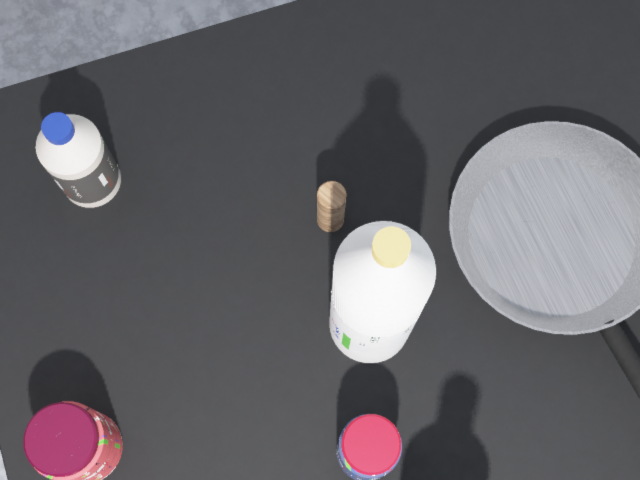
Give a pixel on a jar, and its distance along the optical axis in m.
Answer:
(72,442), 0.890 m

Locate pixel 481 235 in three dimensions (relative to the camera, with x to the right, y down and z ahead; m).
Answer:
(0.180, -0.005, 1.067)

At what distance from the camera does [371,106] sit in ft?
3.656

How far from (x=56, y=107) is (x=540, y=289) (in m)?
0.590

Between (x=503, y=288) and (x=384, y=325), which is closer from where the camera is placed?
(x=384, y=325)

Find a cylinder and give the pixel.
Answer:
(331,206)

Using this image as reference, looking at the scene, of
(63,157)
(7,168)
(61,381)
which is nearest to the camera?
(63,157)

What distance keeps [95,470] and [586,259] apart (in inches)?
22.32

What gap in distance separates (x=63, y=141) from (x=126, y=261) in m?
0.174

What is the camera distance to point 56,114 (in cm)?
94.2

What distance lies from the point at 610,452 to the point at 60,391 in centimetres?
58.6

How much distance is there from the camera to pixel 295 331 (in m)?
1.040

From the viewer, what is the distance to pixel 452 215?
103.1 cm

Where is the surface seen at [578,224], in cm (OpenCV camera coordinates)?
(29.0, -1.7, 107.1)

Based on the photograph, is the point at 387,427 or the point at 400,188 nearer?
the point at 387,427

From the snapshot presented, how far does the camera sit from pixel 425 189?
3.564 feet

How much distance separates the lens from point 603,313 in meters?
1.025

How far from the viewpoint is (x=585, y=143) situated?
3.516 ft

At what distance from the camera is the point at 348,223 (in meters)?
1.074
